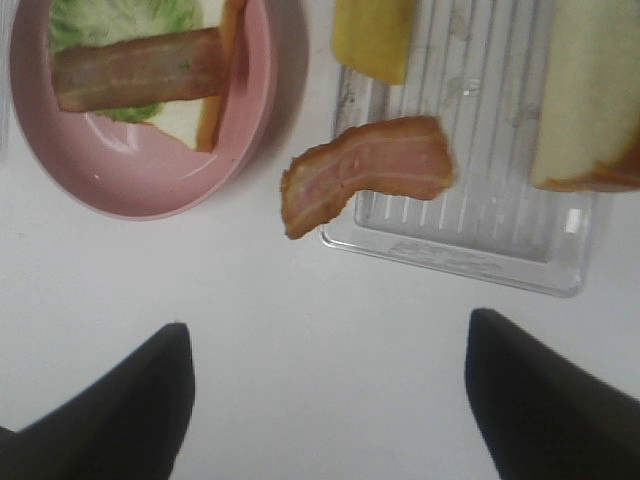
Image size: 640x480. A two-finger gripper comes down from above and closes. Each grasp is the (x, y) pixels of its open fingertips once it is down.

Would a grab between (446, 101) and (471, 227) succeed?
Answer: No

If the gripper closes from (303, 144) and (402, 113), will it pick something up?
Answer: No

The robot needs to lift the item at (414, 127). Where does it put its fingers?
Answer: [[281, 136], [365, 200]]

